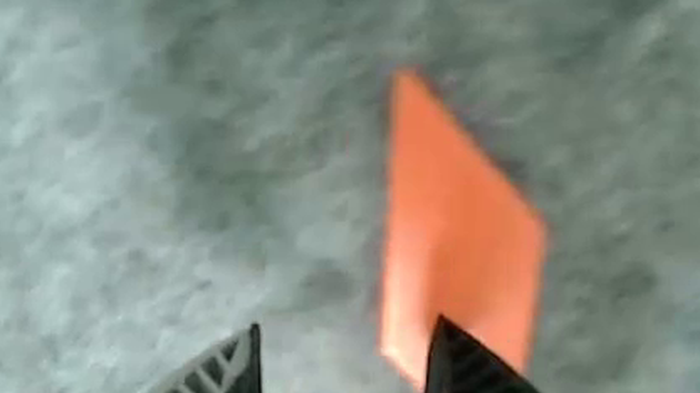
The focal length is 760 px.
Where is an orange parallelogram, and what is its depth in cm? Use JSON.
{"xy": [455, 232], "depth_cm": 12.4}
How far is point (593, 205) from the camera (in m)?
0.13
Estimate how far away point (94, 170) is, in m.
0.12
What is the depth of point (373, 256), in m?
0.13
